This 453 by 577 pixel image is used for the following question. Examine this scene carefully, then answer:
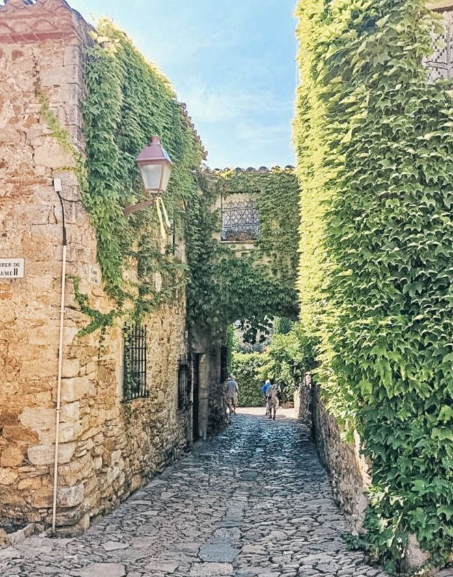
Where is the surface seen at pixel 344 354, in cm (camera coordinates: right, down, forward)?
(101, 56, 426)

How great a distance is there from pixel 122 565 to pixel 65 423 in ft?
4.37

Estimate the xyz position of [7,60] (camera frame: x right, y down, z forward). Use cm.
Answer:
(-221, -231, 510)

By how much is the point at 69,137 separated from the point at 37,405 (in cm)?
261

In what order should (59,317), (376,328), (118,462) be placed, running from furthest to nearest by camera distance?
1. (118,462)
2. (59,317)
3. (376,328)

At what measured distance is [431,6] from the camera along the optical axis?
4586 millimetres

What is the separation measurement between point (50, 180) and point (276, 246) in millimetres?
5205

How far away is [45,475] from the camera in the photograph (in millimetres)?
4687

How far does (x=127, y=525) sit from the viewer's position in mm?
5254

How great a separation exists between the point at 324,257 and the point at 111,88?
113 inches

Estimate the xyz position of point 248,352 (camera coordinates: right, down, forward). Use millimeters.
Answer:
(1068, 3148, 24513)

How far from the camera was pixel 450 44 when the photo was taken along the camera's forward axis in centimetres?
464

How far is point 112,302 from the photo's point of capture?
574 cm

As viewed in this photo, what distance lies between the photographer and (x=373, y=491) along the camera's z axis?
4082 mm

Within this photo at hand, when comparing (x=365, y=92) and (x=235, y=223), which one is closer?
(x=365, y=92)

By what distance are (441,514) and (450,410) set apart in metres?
0.76

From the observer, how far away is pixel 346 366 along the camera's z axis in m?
4.25

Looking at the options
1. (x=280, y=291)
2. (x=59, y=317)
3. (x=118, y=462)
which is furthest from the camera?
(x=280, y=291)

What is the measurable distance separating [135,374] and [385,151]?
4.04 meters

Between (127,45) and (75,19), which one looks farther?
(127,45)

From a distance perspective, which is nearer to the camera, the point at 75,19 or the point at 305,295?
the point at 75,19

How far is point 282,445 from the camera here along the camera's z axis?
35.1 feet

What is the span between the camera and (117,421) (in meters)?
5.84
